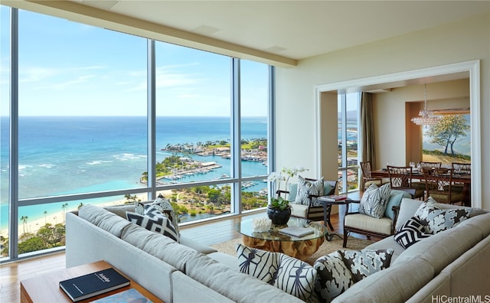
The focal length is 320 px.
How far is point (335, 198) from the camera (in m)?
4.99
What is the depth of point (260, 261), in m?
1.75
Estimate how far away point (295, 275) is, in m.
1.59
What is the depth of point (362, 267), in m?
1.75
